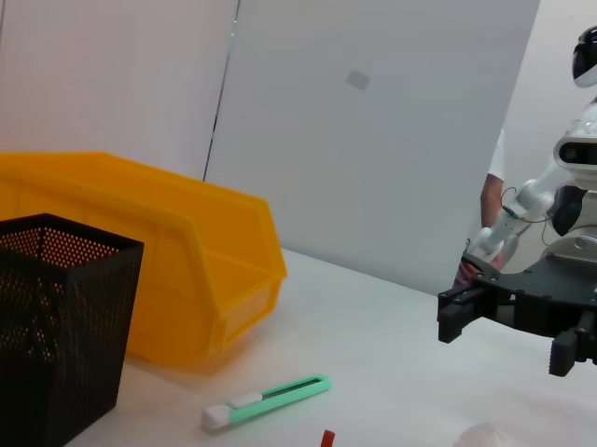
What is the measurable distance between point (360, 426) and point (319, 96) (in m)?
0.53

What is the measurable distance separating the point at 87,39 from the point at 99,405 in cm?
38.3

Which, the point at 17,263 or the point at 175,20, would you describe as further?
the point at 175,20

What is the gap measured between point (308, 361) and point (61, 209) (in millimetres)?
235

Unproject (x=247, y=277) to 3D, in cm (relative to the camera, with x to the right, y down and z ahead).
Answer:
(-4.0, 4.7, 50.7)

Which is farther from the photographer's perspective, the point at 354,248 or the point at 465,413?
the point at 354,248

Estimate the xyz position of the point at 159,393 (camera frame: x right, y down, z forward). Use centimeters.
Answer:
(-9.0, 11.4, 38.9)

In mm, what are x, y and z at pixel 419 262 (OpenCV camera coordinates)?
(181, 52, 811)

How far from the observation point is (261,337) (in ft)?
1.69

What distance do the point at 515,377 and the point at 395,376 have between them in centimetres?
14.3

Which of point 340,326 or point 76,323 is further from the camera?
point 340,326

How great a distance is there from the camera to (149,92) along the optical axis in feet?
2.27

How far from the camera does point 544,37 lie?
2.26 m

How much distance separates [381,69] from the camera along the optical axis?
2.590 feet

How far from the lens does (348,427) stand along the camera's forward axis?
400mm

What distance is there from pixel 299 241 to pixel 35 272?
0.59 metres

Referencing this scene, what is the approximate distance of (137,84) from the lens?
0.67m

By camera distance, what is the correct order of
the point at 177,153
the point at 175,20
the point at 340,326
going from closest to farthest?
the point at 340,326, the point at 175,20, the point at 177,153

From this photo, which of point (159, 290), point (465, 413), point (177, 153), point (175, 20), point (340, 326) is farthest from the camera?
point (177, 153)

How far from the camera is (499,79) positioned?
0.75 meters

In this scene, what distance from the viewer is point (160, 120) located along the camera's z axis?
73.1cm

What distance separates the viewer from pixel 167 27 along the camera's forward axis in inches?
27.04

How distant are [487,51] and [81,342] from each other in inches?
25.60
